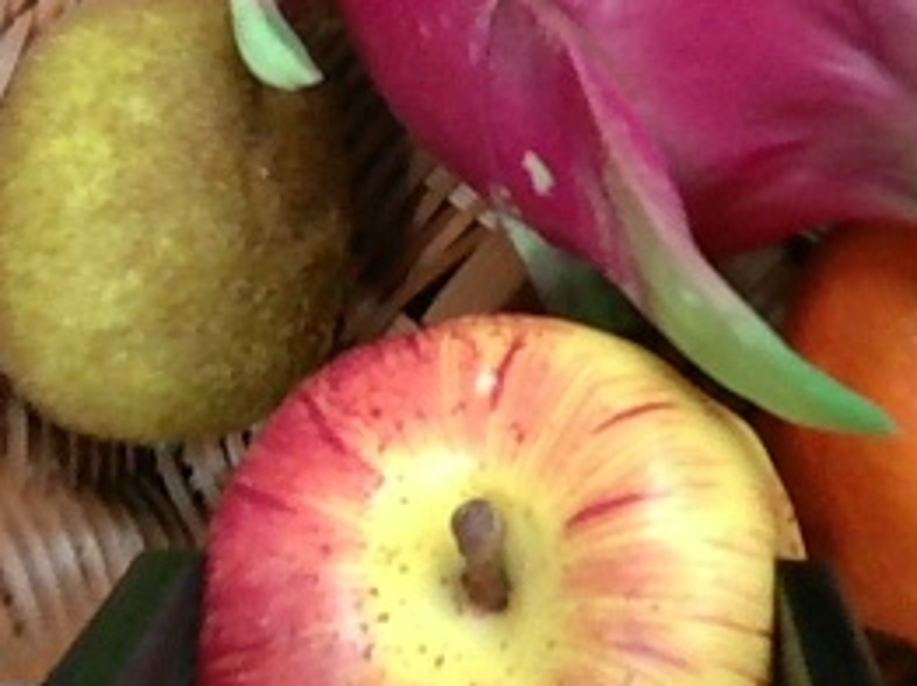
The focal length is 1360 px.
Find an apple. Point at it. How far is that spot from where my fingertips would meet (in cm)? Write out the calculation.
Where the fingertips would meet: at (486, 668), depth ≈ 16.4 cm
Apple: at (484, 673), depth ≈ 14.1 cm
Ahead = object depth - fingertip depth = 14.1 - 16.4 = -2.3 cm
Right of the fingertips ≈ 0.1 cm
Down from the fingertips ≈ -0.8 cm
Distance = √(ahead² + right² + down²) = √((-2.3)² + 0.1² + (-0.8)²) = 2.4 cm
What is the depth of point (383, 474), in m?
0.150
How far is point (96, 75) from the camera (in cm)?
18.7
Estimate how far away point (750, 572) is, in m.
0.148
